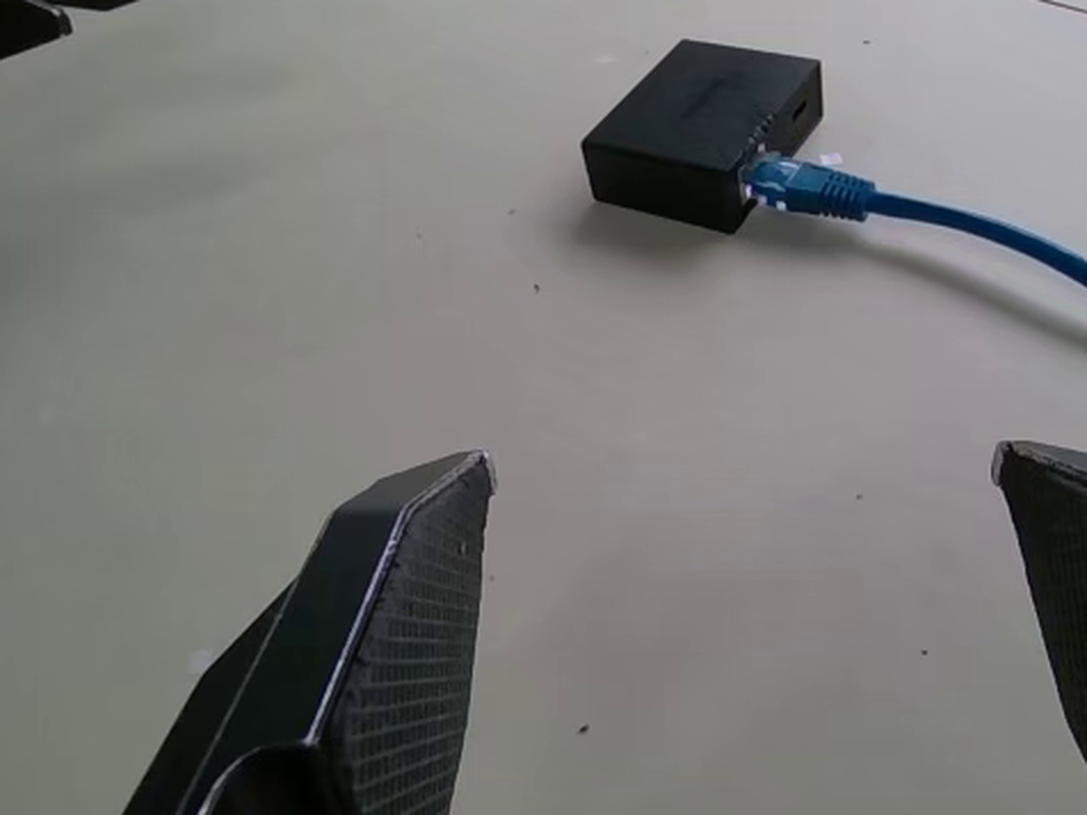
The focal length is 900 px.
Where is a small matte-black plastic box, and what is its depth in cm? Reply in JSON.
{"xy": [667, 154], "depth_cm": 22.7}
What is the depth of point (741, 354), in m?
0.20
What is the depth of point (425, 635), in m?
0.08
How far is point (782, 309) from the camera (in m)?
0.20
